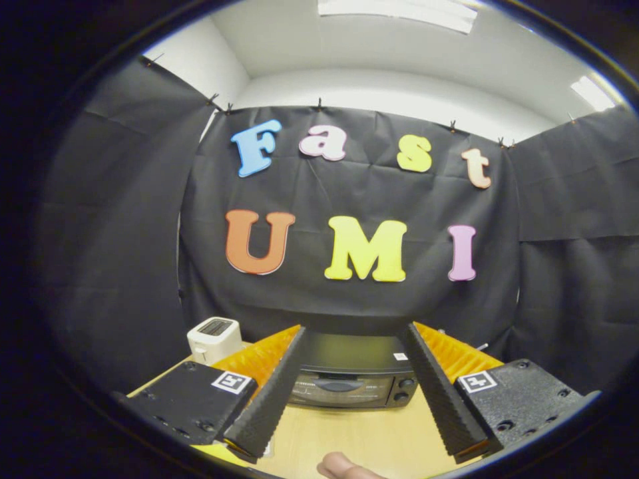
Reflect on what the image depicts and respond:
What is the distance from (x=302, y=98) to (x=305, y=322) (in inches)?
57.04

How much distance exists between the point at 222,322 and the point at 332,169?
2.872 ft

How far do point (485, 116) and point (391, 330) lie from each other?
185.7cm

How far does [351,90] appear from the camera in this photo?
113.2 centimetres

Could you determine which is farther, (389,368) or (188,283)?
(188,283)

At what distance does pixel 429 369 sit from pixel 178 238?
107.4cm

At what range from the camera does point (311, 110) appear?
3.524 feet

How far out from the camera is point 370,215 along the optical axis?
95.1 centimetres

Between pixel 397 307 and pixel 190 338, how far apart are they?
0.787m

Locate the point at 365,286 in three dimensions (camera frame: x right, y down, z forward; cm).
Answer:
(18.3, 22.2, 86.3)

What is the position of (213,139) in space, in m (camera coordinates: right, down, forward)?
(-0.614, -0.626, 0.979)

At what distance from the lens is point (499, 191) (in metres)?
0.934

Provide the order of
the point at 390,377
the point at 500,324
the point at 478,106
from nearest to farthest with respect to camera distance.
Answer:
the point at 390,377, the point at 500,324, the point at 478,106

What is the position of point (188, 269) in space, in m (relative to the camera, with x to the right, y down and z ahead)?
(-0.625, 0.146, 0.880)

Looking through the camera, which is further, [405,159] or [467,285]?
[405,159]

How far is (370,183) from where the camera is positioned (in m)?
0.980

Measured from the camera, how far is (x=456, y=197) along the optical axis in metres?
0.953

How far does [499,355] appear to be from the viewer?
2.408 ft

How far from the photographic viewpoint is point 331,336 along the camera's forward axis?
0.583m

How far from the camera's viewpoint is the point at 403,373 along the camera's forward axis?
36.1 centimetres

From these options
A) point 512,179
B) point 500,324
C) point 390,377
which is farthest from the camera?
point 512,179

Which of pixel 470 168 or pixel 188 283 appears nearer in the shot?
pixel 188 283

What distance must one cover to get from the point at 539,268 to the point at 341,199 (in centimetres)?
111.8
